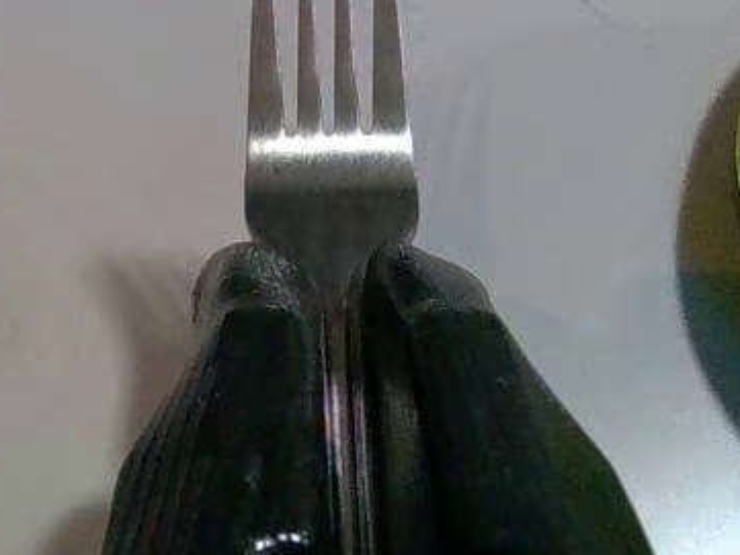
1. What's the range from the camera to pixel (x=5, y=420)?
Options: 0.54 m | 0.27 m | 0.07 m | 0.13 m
0.13 m
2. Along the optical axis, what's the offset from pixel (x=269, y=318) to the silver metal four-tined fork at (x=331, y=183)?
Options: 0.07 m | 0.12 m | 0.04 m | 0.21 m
0.04 m
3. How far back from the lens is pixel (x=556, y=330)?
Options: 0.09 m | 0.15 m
0.15 m
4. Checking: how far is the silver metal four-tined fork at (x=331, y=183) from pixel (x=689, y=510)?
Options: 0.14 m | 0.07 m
0.07 m
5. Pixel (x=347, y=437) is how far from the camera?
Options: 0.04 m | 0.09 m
0.09 m
